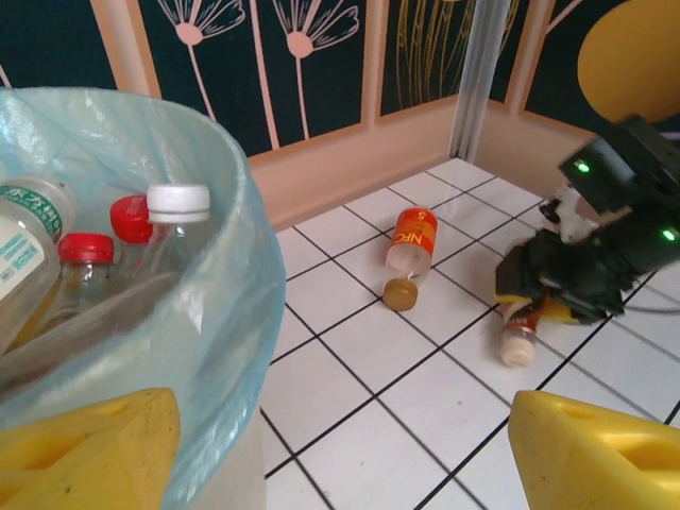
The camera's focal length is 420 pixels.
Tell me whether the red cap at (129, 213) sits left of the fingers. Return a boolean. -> True
